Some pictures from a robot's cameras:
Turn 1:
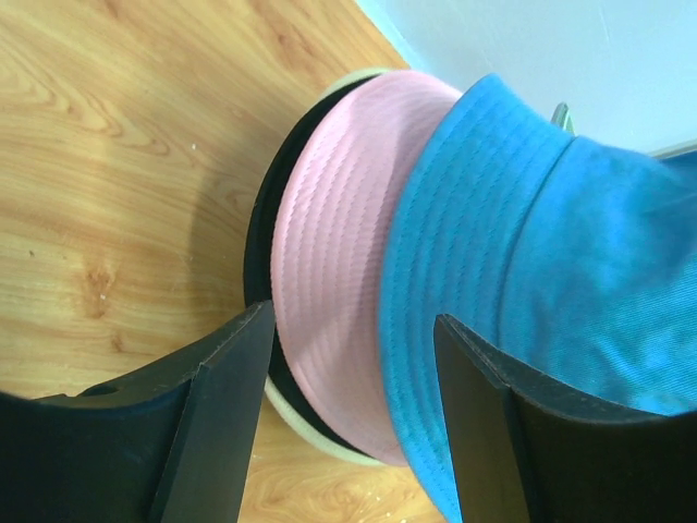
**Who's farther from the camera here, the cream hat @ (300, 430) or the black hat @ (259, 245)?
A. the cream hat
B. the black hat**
A. the cream hat

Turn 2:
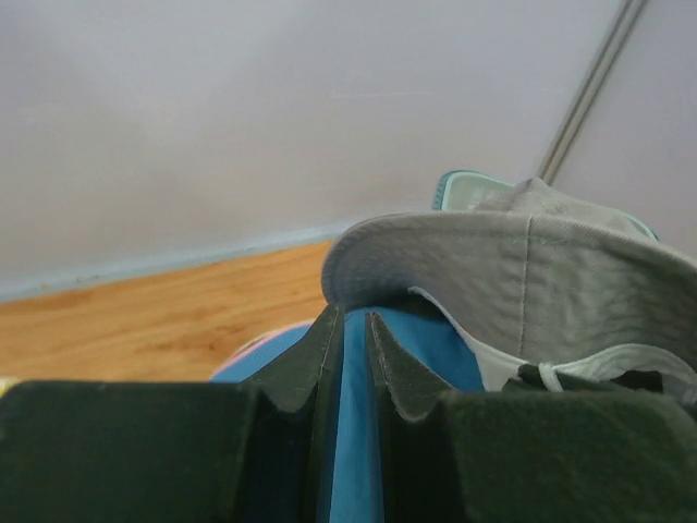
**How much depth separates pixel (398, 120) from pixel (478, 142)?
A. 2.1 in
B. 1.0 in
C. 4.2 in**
C. 4.2 in

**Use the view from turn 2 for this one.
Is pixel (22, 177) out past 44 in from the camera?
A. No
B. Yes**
A. No

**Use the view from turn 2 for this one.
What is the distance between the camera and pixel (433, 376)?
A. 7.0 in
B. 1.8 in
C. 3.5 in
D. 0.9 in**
C. 3.5 in

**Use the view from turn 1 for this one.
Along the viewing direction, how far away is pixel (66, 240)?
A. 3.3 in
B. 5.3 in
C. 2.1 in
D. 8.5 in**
D. 8.5 in

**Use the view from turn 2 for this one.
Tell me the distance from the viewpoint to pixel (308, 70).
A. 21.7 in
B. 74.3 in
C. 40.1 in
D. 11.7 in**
A. 21.7 in

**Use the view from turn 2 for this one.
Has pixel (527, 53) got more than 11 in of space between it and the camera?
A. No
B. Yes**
B. Yes

